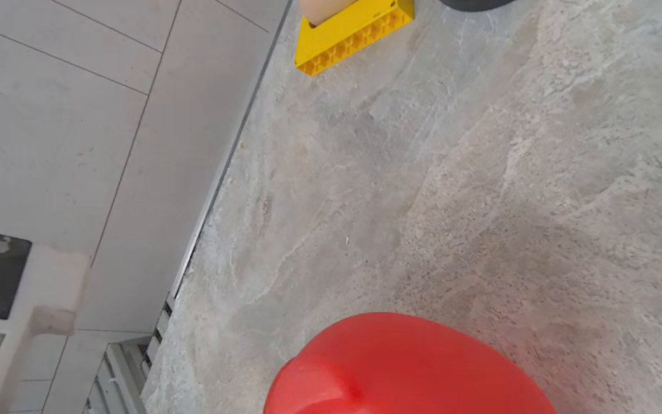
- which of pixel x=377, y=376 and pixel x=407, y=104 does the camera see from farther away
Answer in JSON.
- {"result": "pixel x=407, y=104"}
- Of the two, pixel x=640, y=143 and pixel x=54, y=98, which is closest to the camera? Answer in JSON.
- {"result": "pixel x=640, y=143"}
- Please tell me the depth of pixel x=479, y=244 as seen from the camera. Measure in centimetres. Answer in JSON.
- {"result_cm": 23.2}
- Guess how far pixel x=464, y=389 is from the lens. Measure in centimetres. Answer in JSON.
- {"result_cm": 13.4}
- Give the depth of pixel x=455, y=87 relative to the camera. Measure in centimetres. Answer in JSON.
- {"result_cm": 26.6}
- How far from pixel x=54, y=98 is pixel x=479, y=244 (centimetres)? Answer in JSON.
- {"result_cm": 39.0}
